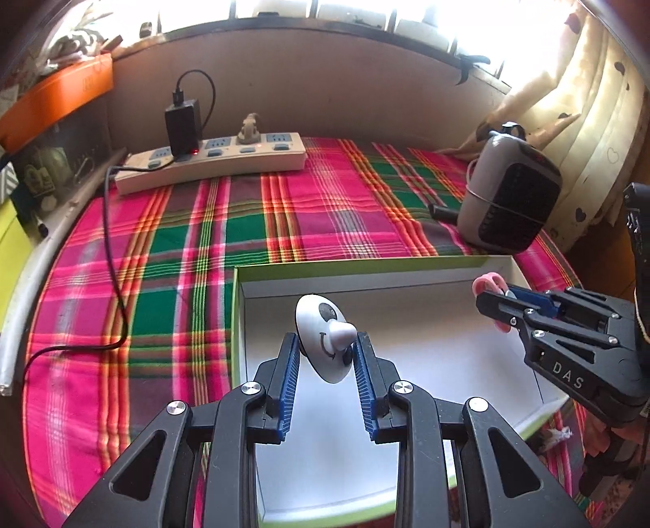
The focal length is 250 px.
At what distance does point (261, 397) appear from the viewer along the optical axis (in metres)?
0.072

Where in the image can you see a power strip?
[211, 161]

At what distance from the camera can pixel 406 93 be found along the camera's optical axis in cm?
36.0

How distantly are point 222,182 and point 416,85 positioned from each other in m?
0.393

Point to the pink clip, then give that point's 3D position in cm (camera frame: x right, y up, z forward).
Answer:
(487, 282), at (11.8, -0.5, 15.4)

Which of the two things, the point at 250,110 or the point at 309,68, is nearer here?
the point at 309,68

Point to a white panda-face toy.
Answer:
(325, 339)

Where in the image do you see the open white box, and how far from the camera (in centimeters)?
(406, 275), 18.2 centimeters

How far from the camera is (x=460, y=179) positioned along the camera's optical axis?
0.366 m

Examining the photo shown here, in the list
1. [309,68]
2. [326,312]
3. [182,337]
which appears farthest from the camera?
[309,68]

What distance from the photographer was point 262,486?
0.317 feet

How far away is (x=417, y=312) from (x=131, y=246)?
0.260 meters

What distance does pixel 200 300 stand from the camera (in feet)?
0.539

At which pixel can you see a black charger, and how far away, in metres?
(182, 125), 0.218 metres

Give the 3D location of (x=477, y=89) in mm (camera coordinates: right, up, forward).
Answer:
(319, 388, 340)

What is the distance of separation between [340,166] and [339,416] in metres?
0.294

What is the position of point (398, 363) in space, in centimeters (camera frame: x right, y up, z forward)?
(4.9, -5.8, 15.4)

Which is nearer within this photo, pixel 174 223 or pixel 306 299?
pixel 306 299

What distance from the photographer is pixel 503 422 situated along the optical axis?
0.165ft

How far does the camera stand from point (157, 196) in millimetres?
235

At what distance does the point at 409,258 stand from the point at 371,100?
1.219 feet

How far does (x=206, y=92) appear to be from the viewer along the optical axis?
31.1cm
